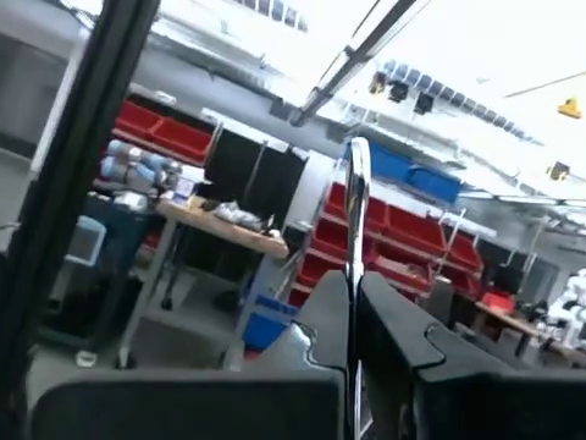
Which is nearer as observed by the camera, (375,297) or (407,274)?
(375,297)

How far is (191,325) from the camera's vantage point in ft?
7.538

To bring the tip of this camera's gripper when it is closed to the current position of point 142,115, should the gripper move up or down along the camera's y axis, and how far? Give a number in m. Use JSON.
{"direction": "up", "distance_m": 1.051}

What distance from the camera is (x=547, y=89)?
3469 mm

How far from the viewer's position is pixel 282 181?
3.992 metres

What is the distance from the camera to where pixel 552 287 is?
451.6cm

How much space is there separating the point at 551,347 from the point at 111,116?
3.307 m

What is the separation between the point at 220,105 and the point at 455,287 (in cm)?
328.1

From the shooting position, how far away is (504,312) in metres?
3.573

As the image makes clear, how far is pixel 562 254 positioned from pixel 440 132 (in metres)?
2.147

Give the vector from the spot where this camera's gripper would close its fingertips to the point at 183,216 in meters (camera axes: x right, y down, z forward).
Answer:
(-0.591, -0.035, 2.005)

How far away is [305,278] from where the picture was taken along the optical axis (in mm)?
3284

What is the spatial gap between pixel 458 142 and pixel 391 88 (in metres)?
1.020

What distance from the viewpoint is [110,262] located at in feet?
7.059

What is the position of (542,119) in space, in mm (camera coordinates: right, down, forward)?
(2585, -1042, 3918)

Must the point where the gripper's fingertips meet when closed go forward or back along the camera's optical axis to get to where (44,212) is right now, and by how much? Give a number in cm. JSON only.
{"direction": "forward", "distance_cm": 23.9}

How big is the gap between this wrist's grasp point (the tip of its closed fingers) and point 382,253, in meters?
3.424

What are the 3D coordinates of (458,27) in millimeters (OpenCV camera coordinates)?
(1365, -1584, 3159)

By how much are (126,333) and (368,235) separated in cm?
198.0

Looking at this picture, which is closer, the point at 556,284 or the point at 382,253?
the point at 382,253

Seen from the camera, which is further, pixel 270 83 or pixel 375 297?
pixel 270 83

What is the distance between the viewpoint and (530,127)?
3.926 m

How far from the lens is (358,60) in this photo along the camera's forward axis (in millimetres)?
2722

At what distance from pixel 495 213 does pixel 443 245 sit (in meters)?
1.703

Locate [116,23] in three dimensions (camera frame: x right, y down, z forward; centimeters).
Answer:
(-14.5, -16.1, 32.9)

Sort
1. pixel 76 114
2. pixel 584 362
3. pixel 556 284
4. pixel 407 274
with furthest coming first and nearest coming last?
pixel 556 284 > pixel 407 274 > pixel 584 362 > pixel 76 114

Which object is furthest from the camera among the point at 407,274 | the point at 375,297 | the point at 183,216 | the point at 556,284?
the point at 556,284
